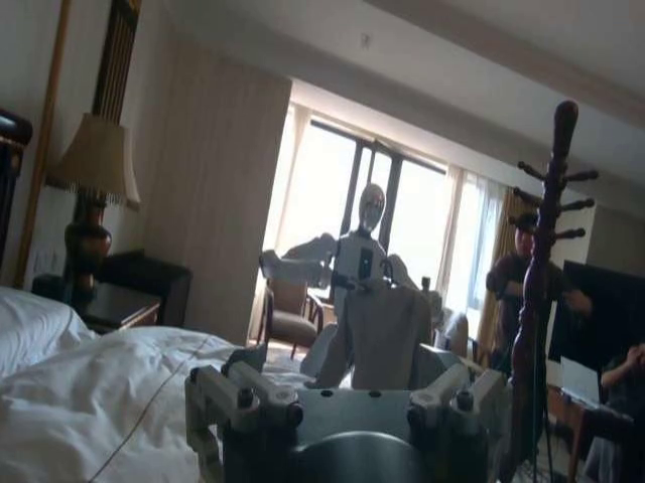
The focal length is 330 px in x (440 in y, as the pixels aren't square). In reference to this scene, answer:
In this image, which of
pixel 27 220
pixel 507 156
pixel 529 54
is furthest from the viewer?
pixel 507 156

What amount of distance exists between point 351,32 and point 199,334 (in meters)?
2.337

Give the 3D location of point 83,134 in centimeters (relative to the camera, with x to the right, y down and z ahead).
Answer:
(-129.3, -43.6, 171.4)

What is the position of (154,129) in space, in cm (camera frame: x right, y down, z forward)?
(-159.5, -79.5, 299.6)

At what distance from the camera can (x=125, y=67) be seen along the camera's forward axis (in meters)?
2.262

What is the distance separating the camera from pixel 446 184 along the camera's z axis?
493.5 cm

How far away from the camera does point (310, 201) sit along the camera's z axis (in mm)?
4662

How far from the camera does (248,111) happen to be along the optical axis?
339.9cm

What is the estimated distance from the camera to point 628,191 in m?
4.047

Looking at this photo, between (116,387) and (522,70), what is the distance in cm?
309.0

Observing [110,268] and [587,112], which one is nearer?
[110,268]

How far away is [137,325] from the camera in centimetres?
177.7

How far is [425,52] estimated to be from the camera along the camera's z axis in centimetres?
284.3

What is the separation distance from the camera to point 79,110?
187.6cm

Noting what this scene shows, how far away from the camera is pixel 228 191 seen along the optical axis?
3.338 meters

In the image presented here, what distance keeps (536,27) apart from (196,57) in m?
2.978

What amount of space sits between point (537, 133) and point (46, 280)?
4262 millimetres

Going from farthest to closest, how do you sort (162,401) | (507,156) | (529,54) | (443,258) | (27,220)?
(443,258) → (507,156) → (529,54) → (27,220) → (162,401)

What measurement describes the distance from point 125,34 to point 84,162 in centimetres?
90.3

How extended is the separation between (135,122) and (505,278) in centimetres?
304.0

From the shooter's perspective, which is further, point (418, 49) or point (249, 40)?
point (249, 40)

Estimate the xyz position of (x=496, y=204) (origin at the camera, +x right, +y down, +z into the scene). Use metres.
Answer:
(2.576, -0.457, 5.017)

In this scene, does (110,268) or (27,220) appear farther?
(110,268)
